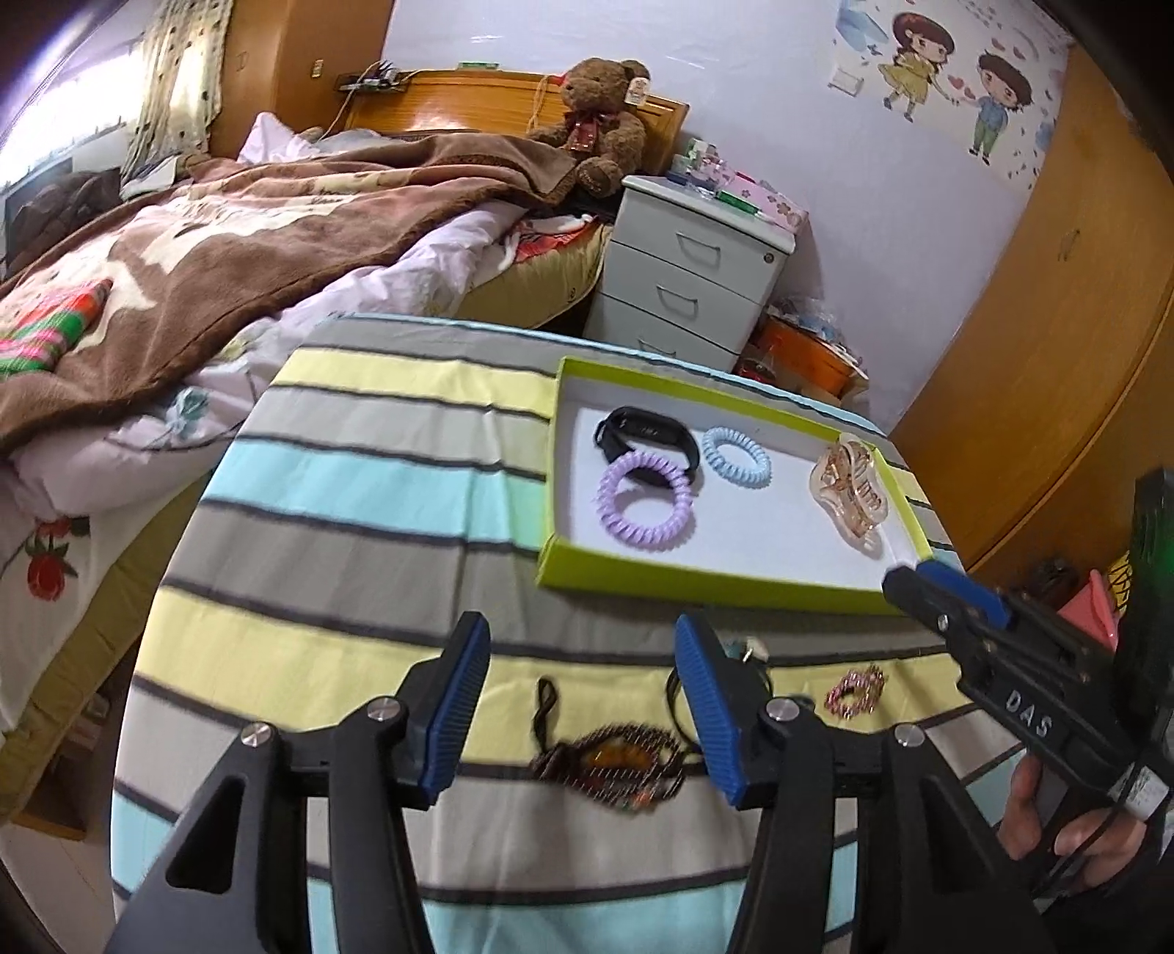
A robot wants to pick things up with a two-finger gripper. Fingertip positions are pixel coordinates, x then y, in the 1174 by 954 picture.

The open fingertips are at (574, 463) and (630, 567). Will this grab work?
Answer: No

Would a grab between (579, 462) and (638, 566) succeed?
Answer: No

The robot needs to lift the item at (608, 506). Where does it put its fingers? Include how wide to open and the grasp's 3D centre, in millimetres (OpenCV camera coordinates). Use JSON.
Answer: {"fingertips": [[583, 476], [698, 537]], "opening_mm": 71, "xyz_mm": [33, 1, 243]}

